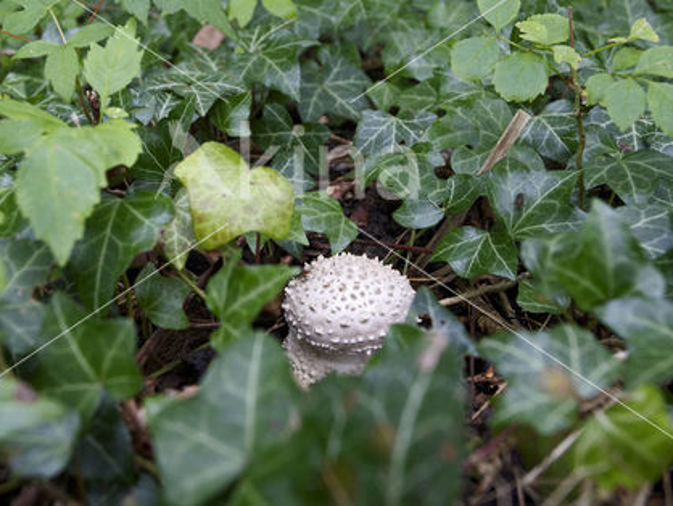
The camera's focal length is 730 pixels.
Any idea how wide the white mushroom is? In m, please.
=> 0.059 m.
